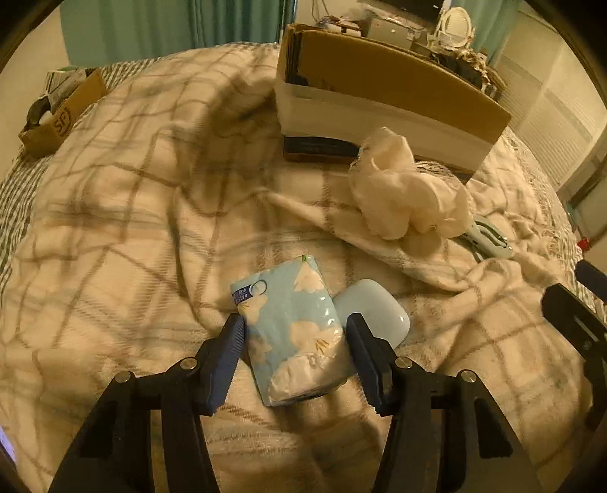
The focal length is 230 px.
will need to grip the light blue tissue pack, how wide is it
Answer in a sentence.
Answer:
The width across the light blue tissue pack works out to 4.8 cm.
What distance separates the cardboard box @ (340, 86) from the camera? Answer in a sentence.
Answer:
The camera is separated from the cardboard box @ (340, 86) by 12.4 cm.
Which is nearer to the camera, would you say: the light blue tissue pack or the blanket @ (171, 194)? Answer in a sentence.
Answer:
Between the light blue tissue pack and the blanket @ (171, 194), the one more in the foreground is the light blue tissue pack.
